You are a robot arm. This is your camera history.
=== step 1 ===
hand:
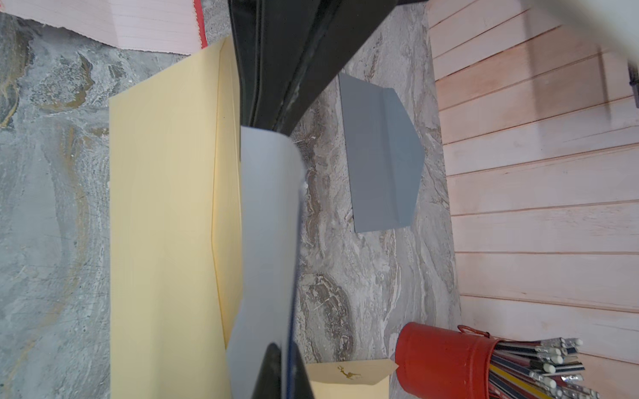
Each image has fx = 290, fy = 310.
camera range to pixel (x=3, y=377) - 162 millimeters
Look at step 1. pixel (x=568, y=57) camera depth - 523 millimeters
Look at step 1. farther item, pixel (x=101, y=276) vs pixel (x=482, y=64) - pixel (x=482, y=64)
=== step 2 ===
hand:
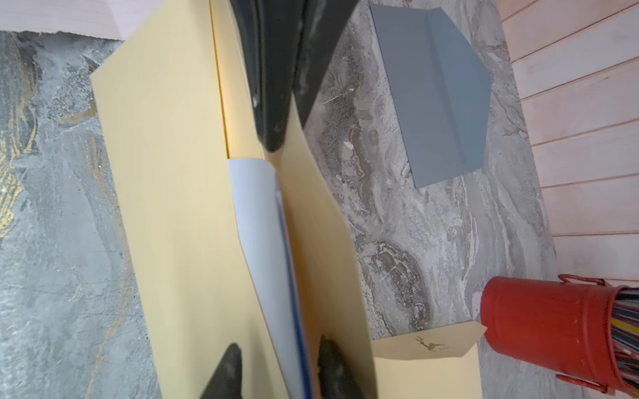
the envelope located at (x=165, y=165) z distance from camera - 144 millimeters
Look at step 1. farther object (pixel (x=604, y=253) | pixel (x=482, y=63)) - pixel (x=482, y=63)
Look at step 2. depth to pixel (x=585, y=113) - 490 millimeters
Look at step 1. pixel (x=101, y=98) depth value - 218 millimeters
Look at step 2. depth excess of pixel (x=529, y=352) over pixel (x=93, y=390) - 187 millimeters
